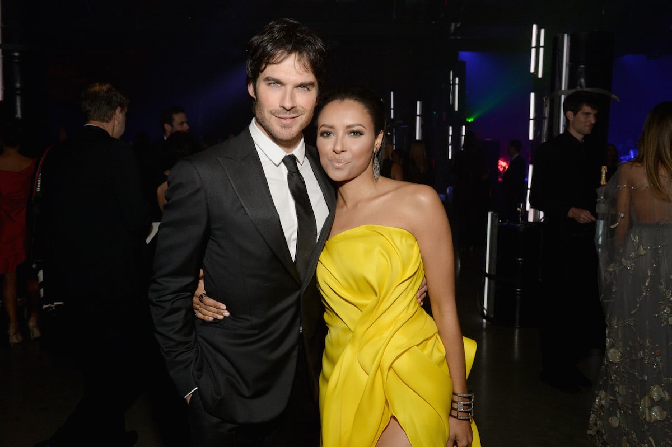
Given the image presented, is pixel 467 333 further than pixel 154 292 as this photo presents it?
Yes

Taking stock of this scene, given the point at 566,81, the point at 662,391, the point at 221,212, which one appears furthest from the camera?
the point at 566,81

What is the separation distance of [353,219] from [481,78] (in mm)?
17081

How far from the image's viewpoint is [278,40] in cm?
175

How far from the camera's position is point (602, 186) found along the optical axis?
370 centimetres

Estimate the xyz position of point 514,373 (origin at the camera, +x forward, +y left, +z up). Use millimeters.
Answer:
(3926, -1246, -1048)

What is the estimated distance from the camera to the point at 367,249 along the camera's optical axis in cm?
177

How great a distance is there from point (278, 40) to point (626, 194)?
7.02 ft

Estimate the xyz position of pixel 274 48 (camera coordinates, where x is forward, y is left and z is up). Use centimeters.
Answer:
(175, 19, 55)

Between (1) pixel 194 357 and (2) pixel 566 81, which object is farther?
(2) pixel 566 81

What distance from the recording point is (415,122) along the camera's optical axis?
1566 cm

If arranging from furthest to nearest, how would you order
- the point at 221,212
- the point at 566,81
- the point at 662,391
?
1. the point at 566,81
2. the point at 662,391
3. the point at 221,212

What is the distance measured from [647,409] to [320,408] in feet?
6.06

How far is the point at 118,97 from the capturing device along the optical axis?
2910 millimetres

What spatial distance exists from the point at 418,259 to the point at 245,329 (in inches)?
23.0

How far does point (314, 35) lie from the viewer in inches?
72.2

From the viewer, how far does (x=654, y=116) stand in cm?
285

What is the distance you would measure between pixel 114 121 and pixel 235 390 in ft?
5.99

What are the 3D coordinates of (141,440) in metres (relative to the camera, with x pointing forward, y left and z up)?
(3.02, 1.04, -1.17)

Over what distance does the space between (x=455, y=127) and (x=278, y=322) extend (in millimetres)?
12655

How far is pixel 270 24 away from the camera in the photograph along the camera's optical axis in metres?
1.77

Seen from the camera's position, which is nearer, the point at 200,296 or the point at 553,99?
the point at 200,296

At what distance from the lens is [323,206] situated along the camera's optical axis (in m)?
1.92
